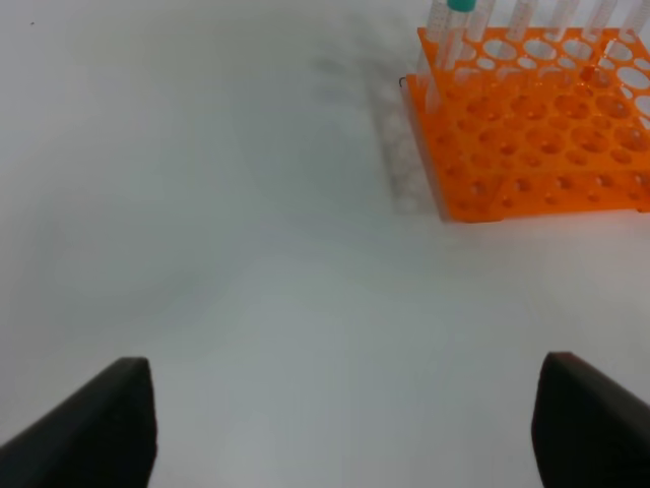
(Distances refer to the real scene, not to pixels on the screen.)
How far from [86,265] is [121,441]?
11.85 inches

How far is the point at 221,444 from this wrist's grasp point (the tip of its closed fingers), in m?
0.224

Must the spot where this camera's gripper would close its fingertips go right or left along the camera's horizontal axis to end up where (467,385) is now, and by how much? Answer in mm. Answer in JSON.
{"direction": "right", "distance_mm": 77}

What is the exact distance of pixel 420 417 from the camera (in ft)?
1.141

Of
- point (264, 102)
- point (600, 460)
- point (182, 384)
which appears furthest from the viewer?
point (264, 102)

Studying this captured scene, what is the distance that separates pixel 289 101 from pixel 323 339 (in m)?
0.217

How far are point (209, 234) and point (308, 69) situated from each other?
19.3 cm

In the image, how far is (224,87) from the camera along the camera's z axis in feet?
1.634

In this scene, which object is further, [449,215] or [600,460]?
[449,215]

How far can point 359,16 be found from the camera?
57.5 centimetres

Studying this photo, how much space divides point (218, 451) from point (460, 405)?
0.138 meters

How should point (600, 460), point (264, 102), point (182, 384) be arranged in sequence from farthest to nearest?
point (264, 102) > point (182, 384) > point (600, 460)

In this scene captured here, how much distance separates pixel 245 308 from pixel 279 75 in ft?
0.743

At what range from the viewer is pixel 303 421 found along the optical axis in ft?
1.110

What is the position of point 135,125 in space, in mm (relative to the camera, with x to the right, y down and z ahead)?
(-146, -91, 461)

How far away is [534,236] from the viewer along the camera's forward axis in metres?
0.439

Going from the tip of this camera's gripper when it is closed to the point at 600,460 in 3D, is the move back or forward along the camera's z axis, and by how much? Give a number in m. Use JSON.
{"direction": "back", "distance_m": 0.025}

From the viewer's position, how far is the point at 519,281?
16.30 inches

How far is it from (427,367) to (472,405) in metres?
0.033

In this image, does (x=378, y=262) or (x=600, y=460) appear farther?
(x=378, y=262)

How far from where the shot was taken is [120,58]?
50.3 cm

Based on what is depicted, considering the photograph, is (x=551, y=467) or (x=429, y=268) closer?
(x=551, y=467)

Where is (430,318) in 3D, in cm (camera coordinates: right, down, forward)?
(6.2, 4.5, 38.8)

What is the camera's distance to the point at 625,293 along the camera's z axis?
0.417m

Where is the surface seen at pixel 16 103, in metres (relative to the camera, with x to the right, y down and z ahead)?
(-0.232, -0.107, 0.459)

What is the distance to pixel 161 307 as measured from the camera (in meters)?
0.372

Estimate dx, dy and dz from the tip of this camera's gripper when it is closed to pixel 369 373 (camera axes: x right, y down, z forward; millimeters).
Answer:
(19, 43, 237)
